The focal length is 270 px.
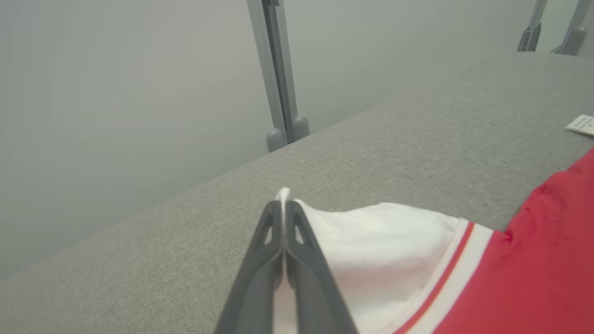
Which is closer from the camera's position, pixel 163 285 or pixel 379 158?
pixel 163 285

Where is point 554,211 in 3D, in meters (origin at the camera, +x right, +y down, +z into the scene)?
(0.165, 0.028, 0.171)

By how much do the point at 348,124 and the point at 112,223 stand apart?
18.79 inches

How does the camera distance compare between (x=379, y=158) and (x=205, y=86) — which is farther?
(x=205, y=86)

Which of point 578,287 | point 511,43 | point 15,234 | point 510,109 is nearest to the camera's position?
point 578,287

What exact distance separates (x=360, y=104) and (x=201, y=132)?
42.2cm

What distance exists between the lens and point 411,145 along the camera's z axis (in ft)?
0.892

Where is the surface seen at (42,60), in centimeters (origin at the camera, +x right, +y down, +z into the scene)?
(-35.2, -14.9, 36.2)

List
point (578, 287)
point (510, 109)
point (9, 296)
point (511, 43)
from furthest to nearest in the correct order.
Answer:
point (511, 43) > point (510, 109) > point (9, 296) > point (578, 287)

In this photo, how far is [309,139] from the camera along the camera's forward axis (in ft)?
1.076

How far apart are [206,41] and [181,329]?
45.1cm

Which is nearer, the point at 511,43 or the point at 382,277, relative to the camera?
the point at 382,277

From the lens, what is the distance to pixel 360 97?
2.385ft

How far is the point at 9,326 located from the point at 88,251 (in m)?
0.076

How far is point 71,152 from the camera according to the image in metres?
0.424

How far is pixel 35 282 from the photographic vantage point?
21.2cm

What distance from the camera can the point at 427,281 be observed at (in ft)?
0.476

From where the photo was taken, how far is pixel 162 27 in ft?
1.398

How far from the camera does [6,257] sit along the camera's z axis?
422 millimetres

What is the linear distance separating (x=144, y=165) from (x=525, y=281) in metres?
0.545

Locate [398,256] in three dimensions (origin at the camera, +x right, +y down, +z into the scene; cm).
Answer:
(5.4, 4.7, 14.1)

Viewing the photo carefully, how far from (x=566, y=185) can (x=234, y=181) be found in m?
0.268

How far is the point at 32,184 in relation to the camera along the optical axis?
0.410 metres
